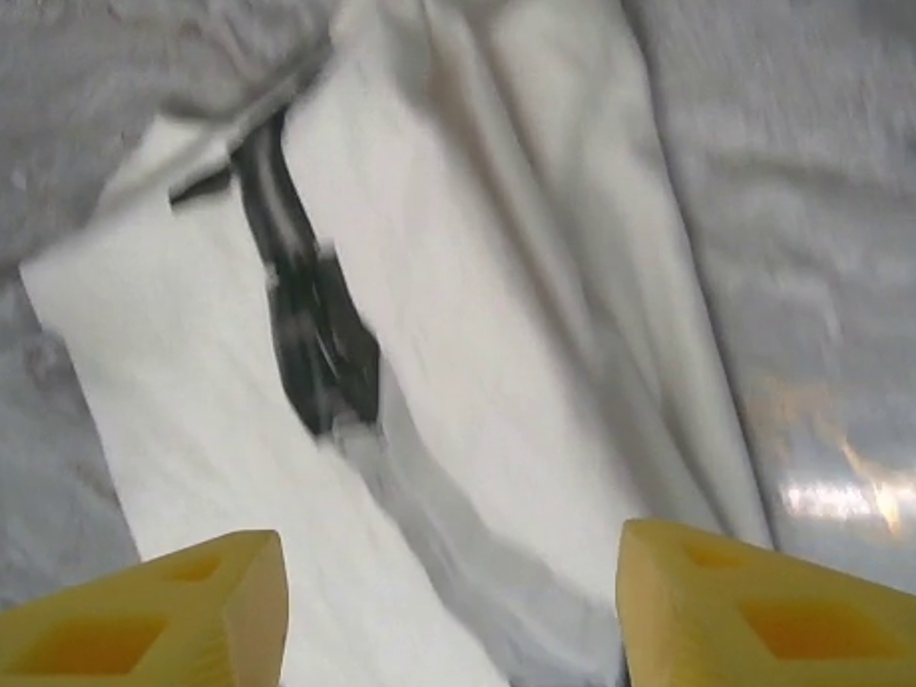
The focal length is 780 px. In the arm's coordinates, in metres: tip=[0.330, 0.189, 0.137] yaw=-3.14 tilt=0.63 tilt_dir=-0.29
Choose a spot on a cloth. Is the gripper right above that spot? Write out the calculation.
Cloth: at (472, 152)
Spot straight below the gripper: (734, 295)
Gap right in the image ≈ -0.049 m
Gap up in the image ≈ 0.037 m
Image right, in the arm's axes = (cos(yaw), sin(yaw)) = (cos(-3.14), sin(-3.14)) = (-1.000, -0.002)
Image up, in the arm's axes = (-sin(yaw), cos(yaw)) = (0.002, -1.000)
Move = gap right × image right + gap up × image up = -0.049 × (-1.000, -0.002) + 0.037 × (0.002, -1.000) = (0.049, -0.037) m
New position = tip + move = (0.330, 0.189) + (0.049, -0.037) = (0.379, 0.152) m
Length of the move = √(0.049² + (-0.037)²) = 0.061 m
Lined up (within 0.02 m)? 0.061 ≥ 0.02, so no
